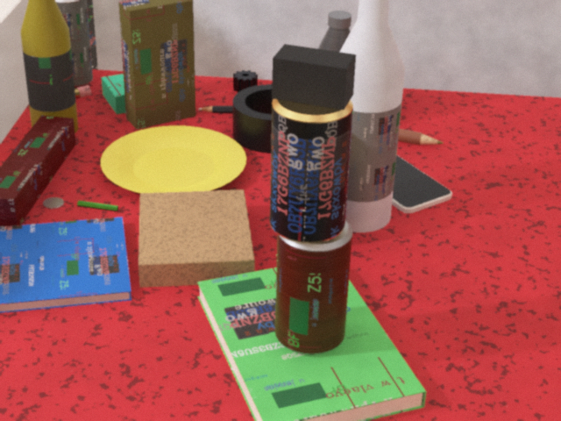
Operator: Compare the depth of the point at (x=6, y=414) and the plate at pixel (x=173, y=160); which is closer to the camera?
Robot: The point at (x=6, y=414).
Operator: Quick sanity check: the box at pixel (x=313, y=76) more than 2 m out from the camera? Reply YES or NO.
Robot: NO.
Operator: For this image, determine the depth of the point at (x=294, y=54).
Robot: About 0.792 m.
Operator: If I'm looking through this camera, how far away is the point at (x=349, y=417)?
Robot: About 0.861 m.
Operator: Out of the point at (x=483, y=57) and the point at (x=12, y=177), which one is the farther away?
Robot: The point at (x=483, y=57).
